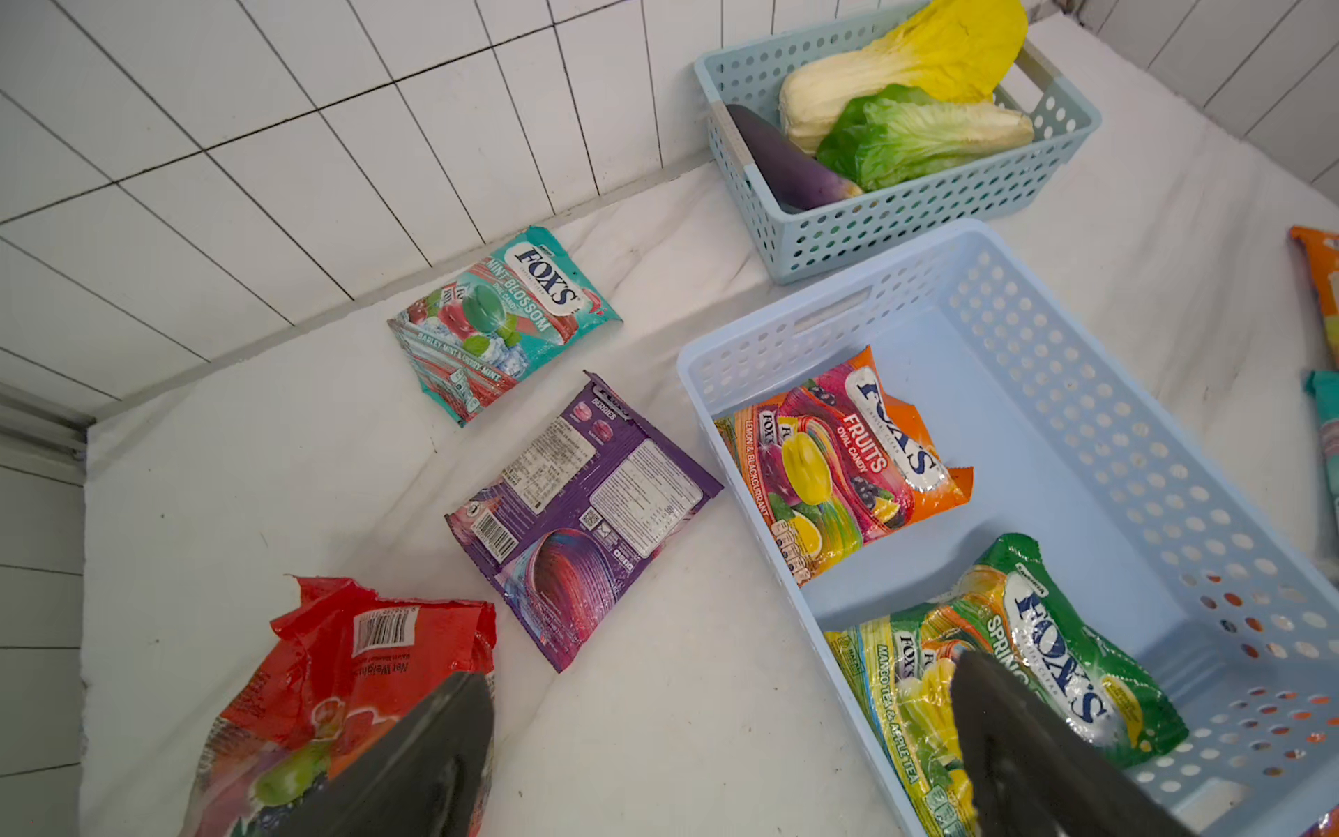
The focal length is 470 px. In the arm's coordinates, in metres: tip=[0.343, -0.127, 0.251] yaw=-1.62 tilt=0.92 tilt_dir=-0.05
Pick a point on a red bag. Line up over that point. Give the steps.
Red bag: at (365, 652)
Where the gripper would land: (697, 671)
Offset right in the image ~ -0.194 m
Offset up in the image ~ 0.010 m
Image right, in the arm's axes = (cos(yaw), sin(yaw)) = (cos(-1.62), sin(-1.62)) = (-0.049, -0.999)
Image up, in the arm's axes = (-sin(yaw), cos(yaw)) = (0.999, -0.049)
Move = offset right * image right + offset up * image up = -0.194 * (-0.049, -0.999) + 0.010 * (0.999, -0.049) = (0.019, 0.193) m
New position = tip + move = (0.343, -0.127) + (0.019, 0.193) = (0.362, 0.066) m
Distance to move = sqrt(0.019**2 + 0.193**2) = 0.194 m
Already lined up (within 0.02 m)? 0.194 >= 0.02, so no
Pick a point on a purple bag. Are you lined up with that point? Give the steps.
Purple bag: at (569, 524)
Where the gripper would land: (697, 671)
Offset right in the image ~ -0.087 m
Offset up in the image ~ 0.086 m
Image right, in the arm's axes = (cos(yaw), sin(yaw)) = (cos(-1.62), sin(-1.62)) = (-0.049, -0.999)
Image up, in the arm's axes = (-sin(yaw), cos(yaw)) = (0.999, -0.049)
Move = offset right * image right + offset up * image up = -0.087 * (-0.049, -0.999) + 0.086 * (0.999, -0.049) = (0.090, 0.083) m
New position = tip + move = (0.343, -0.127) + (0.090, 0.083) = (0.433, -0.044) m
Distance to move = sqrt(0.090**2 + 0.083**2) = 0.122 m
Lined up (within 0.02 m)? 0.122 >= 0.02, so no
